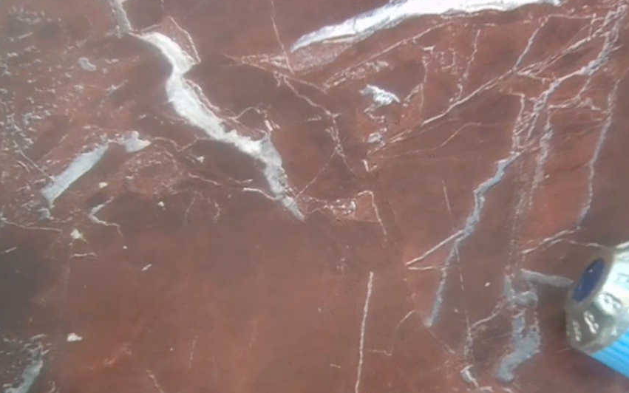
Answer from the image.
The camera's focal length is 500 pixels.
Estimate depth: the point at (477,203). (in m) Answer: 0.193 m
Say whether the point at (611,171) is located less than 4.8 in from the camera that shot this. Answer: No
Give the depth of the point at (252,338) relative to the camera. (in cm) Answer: 18.6 cm
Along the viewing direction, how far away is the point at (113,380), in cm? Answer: 18.9 cm
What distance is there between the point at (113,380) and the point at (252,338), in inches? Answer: 2.2 in
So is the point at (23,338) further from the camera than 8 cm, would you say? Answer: Yes
